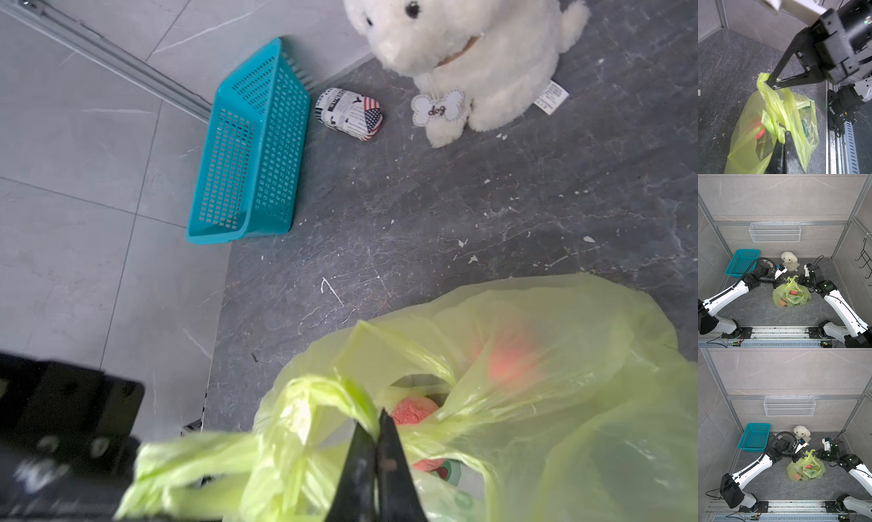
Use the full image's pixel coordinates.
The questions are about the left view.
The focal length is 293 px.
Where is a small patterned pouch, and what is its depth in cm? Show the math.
Pixel: (348, 112)
Opposite edges: (341, 131), (356, 93)
Apparent size = √((356 − 341)² + (131 − 93)²) = 41 px
True size ≈ 6.3 cm
Distance = focal length × true size ÷ apparent size = 293 × 6.3 ÷ 41 = 45.0 cm
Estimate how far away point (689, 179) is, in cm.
24.7
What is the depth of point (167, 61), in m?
0.620
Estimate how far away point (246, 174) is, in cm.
69.2
